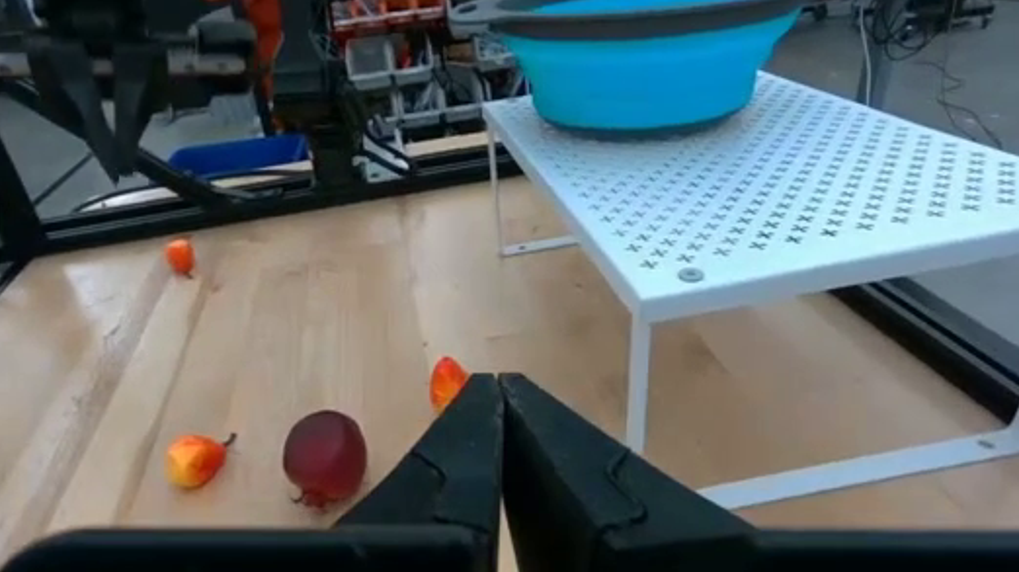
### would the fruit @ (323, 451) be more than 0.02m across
Yes.

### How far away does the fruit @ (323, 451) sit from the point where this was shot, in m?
~0.340m.

